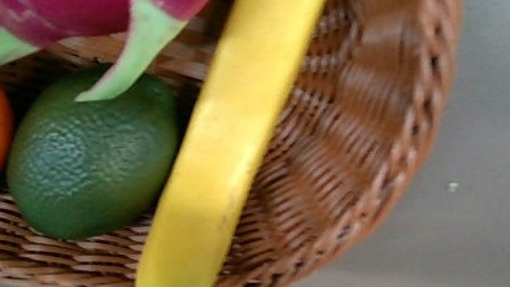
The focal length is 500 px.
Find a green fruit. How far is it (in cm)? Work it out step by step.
Pixel: (94, 166)
Opposite edges: (17, 132), (168, 175)
Size in the image = √((168 − 17)² + (175 − 132)²) = 157 px
Actual size ≈ 6.2 cm
Depth = focal length × actual size ÷ size in the image = 500 × 6.2 ÷ 157 = 19.7 cm
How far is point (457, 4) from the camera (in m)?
0.181
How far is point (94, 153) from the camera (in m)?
0.195
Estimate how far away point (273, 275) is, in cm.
23.1
